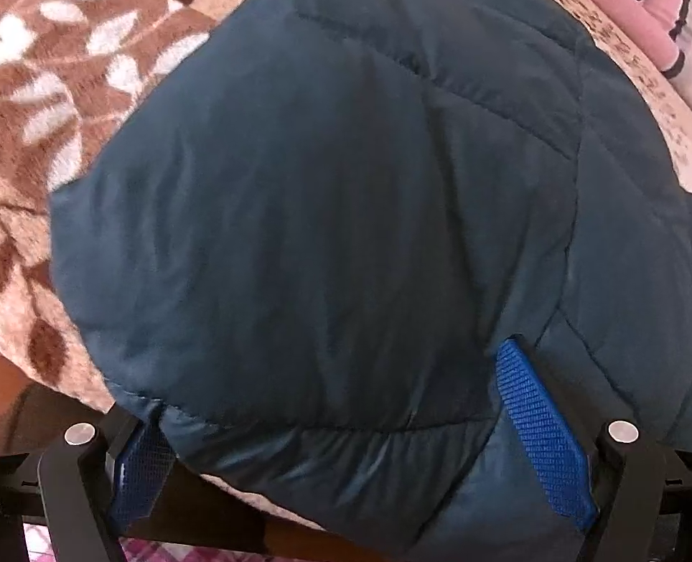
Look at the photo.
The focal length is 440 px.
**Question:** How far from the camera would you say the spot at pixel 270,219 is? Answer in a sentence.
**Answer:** Measured from the camera, the spot at pixel 270,219 is 3.0 inches away.

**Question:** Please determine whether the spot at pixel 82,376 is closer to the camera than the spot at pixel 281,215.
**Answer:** nope

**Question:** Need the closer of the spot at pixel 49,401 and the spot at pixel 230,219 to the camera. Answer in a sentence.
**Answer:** In the depth comparison of the spot at pixel 49,401 and the spot at pixel 230,219, the closer one is the spot at pixel 230,219.

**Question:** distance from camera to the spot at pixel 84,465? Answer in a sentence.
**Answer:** Looking through the camera, the spot at pixel 84,465 is about 2.5 inches away.

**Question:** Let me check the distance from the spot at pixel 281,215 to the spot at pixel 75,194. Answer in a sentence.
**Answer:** The spot at pixel 281,215 and the spot at pixel 75,194 are 1.7 inches apart.

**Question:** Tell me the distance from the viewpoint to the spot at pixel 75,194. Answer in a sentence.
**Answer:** The spot at pixel 75,194 is at a depth of 3.0 inches.

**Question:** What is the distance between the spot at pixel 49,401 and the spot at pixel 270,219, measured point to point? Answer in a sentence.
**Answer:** The distance from the spot at pixel 49,401 to the spot at pixel 270,219 is 5.2 inches.

